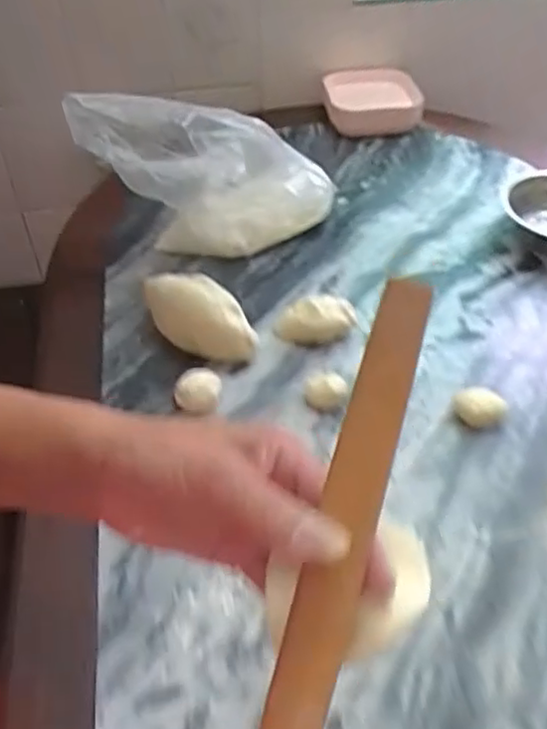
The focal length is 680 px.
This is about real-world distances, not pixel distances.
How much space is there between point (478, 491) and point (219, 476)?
1.401 ft

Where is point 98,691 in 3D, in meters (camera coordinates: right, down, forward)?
(-0.133, 0.249, 0.523)

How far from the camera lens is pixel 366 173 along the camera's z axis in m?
1.076

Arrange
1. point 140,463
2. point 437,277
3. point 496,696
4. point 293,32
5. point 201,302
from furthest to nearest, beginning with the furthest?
point 293,32
point 437,277
point 201,302
point 496,696
point 140,463

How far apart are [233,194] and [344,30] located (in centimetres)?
51.5

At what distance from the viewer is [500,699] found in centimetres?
51.9

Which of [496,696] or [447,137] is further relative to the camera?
[447,137]

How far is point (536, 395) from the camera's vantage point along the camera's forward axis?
0.733m

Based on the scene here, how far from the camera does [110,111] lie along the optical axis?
0.804 meters

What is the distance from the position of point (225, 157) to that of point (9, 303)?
0.811m

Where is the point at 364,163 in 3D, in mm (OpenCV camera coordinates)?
(147, -325, 1093)

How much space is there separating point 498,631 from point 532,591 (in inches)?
1.95

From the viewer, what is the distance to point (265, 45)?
1133 mm

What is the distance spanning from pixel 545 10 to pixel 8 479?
134.5 centimetres

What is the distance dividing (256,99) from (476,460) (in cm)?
87.1

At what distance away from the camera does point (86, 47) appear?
1.127 meters

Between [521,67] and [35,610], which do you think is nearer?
[35,610]

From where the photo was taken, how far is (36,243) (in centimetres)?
139.8

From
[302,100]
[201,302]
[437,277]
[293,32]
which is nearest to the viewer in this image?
[201,302]

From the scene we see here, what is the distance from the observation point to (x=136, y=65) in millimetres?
1198

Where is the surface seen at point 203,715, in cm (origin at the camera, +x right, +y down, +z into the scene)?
(-5.2, 26.0, 51.1)

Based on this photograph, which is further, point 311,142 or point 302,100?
point 302,100

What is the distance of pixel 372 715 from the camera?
519 millimetres
